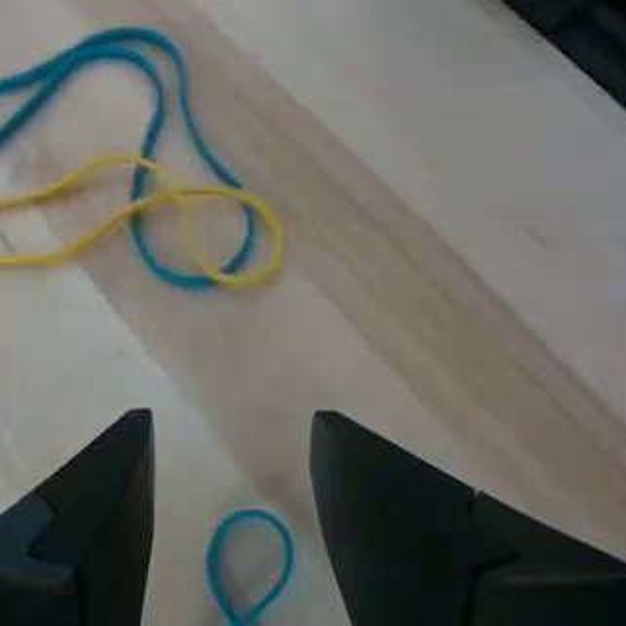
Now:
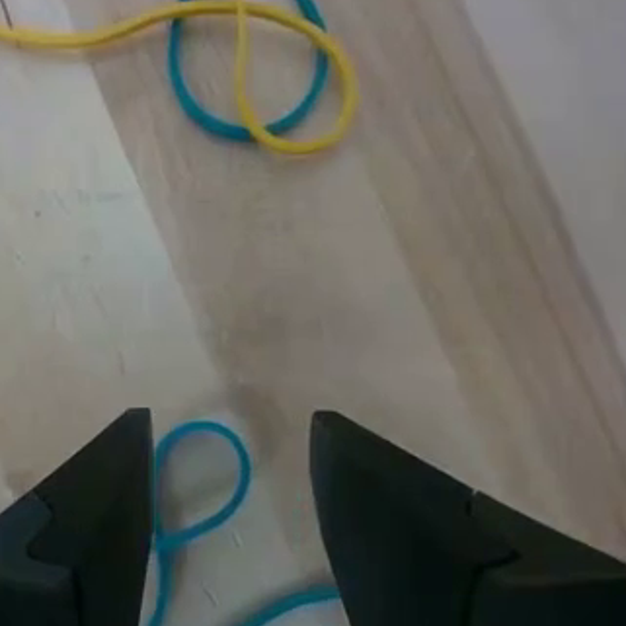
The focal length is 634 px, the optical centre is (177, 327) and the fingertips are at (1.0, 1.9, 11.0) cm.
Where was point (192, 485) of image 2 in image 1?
[250, 568]
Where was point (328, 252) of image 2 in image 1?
[299, 348]
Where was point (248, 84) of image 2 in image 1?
[198, 244]
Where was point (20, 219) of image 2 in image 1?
[52, 391]
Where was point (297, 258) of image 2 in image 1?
[276, 359]
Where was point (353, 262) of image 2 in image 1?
[321, 349]
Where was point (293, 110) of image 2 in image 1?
[238, 252]
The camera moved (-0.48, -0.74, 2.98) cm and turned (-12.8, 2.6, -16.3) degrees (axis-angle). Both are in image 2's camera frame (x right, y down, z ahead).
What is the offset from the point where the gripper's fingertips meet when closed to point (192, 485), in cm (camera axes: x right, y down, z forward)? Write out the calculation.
Match in image 1: (250, 568)
Lens distortion: small
Corrected for the turn = (250, 568) rotated by (12.8, -2.6, 16.3) degrees = (171, 424)
Shift in y = 424 - 485 = -61 px
Pixels from centre = 424 - 327 = 97 px
Depth = (focal length × move down - pixels from centre × move ahead) / shift = (634 × (-0.74) - 97 × 2.98) / (-61) = (-469.16 - 289.06) / (-61) = -758.22 / (-61) = 12.4 cm
Right of the camera = (x - centre x) × depth / focal length = (192 - 177) × 12.4 / 634 = 0.3 cm
Down from the camera = (y - centre y) × depth / focal length = (485 - 327) × 12.4 / 634 = 3.1 cm
From the fingertips = (right, down, depth) - fingertips = (0.3, 3.1, 12.4) - (1.0, 1.9, 11.0) = (-0.7, 1.2, 1.4) cm
If I closed now, would that point be between the fingertips? maybe
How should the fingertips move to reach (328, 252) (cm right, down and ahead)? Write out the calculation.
Match in image 1: (299, 348)
Lens distortion: small
Corrected for the turn = (299, 348) rotated by (12.8, -2.6, 16.3) degrees = (280, 237)
Shift in x = 280 - 328 = -48 px
Pixels from centre = 280 - 177 = 103 px
Depth = (focal length × move right - pixels from centre × move ahead) / shift = (634 × (-0.48) - 103 × 2.98) / (-48) = (-304.32 - 306.94) / (-48) = -611.26 / (-48) = 12.7 cm
Right of the camera = (x - centre x) × depth / focal length = (328 - 177) × 12.7 / 634 = 3.0 cm
Down from the camera = (y - centre y) × depth / focal length = (252 - 327) × 12.7 / 634 = -1.5 cm
From the fingertips = (right, down, depth) - fingertips = (3.0, -1.5, 12.7) - (1.0, 1.9, 11.0) = (2.0, -3.4, 1.7) cm
If I closed now, would that point be between the fingertips? no
